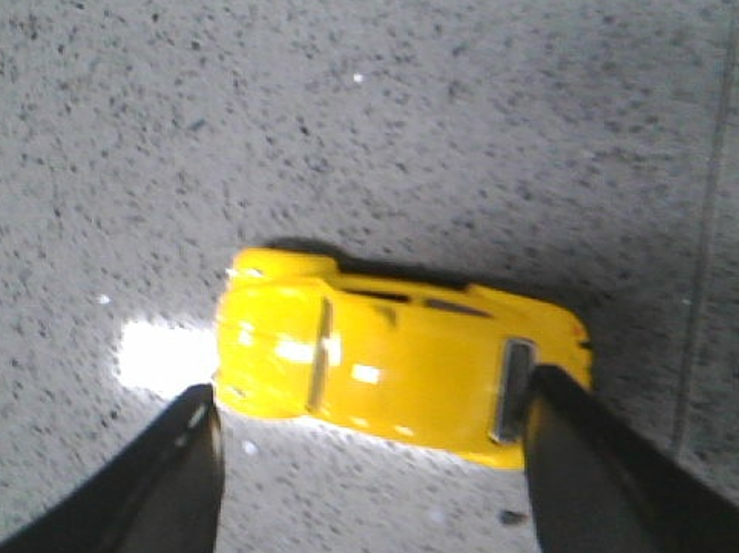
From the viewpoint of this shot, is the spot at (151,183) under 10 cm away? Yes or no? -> no
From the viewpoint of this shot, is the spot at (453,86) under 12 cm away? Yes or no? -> no
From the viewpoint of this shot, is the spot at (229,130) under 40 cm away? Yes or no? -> yes
